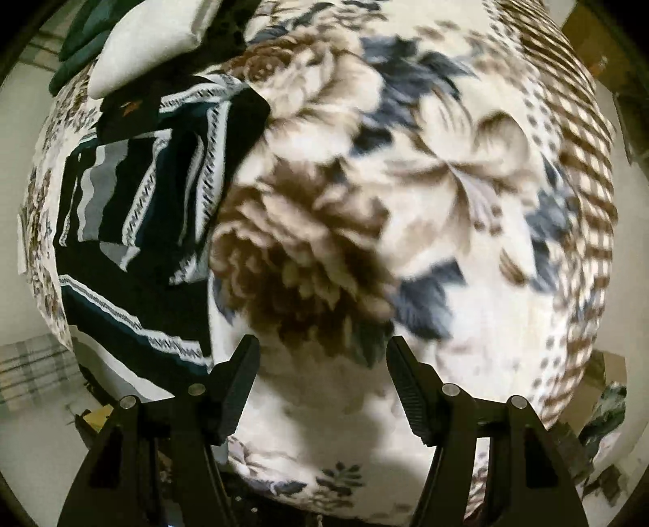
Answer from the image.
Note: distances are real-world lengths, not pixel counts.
Euclidean distance pixel (320, 300) to pixel (372, 352) = 5.8 centimetres
depth at pixel (320, 300) = 19.0 centimetres
estimated 3D distance, pixel (260, 101) to pixel (395, 407) = 29.4 centimetres
distance from camera to pixel (377, 426) = 19.7 centimetres
